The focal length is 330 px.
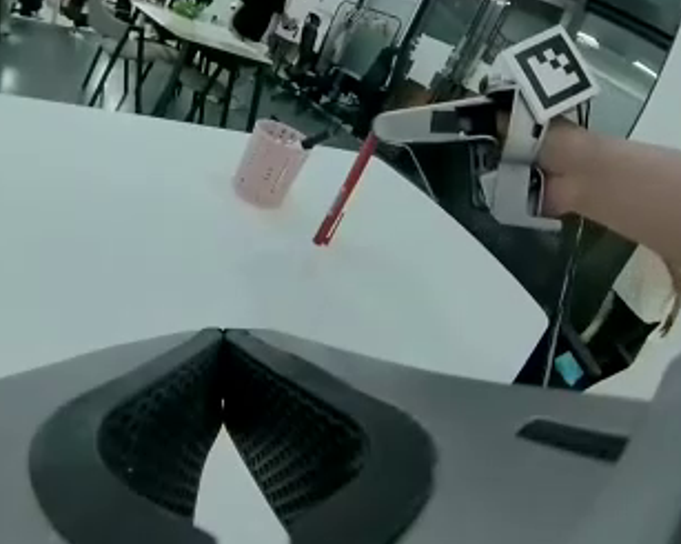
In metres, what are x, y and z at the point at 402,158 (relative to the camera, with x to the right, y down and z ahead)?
(0.744, -1.226, 3.777)

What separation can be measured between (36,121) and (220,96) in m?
1.662

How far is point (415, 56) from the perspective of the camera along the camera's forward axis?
138.50 inches

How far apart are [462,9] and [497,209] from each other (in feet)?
13.579

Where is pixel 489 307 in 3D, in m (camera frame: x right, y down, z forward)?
(0.256, 0.068, 0.619)

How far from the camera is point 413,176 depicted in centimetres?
374.7

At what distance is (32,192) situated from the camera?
0.233 meters

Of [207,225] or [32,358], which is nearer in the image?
[32,358]

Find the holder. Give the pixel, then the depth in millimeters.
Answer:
(269,165), 422 millimeters

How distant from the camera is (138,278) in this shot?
0.263 metres

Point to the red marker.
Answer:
(344, 192)

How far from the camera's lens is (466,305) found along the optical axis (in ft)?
1.894

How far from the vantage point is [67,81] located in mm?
1596

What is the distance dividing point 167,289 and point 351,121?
14.047 feet

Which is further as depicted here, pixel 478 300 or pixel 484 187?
pixel 478 300

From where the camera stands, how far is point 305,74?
12.270 feet

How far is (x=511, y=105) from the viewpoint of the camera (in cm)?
26.0

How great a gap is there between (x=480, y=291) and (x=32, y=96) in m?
2.441

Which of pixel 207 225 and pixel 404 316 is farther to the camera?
pixel 404 316
